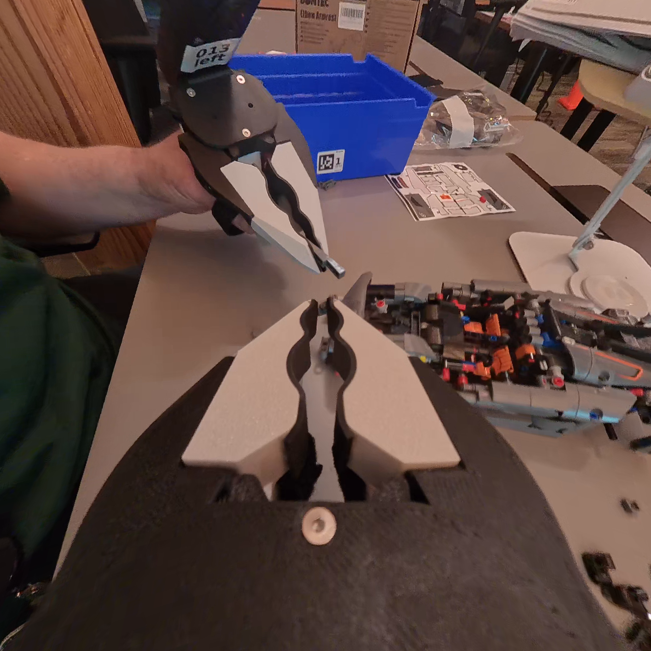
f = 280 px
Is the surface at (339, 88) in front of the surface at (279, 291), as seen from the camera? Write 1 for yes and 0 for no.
0
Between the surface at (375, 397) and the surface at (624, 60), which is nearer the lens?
The surface at (375, 397) is the nearer one.
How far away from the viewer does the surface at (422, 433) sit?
It's 7.0 centimeters away.
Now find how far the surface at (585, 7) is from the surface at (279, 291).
roughly 35.6 centimeters
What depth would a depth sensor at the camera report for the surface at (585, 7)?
The camera is 24.5 centimeters from the surface at (585, 7).
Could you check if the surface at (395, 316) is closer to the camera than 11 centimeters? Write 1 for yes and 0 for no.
0
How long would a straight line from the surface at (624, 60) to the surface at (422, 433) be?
It's about 36.3 centimeters.
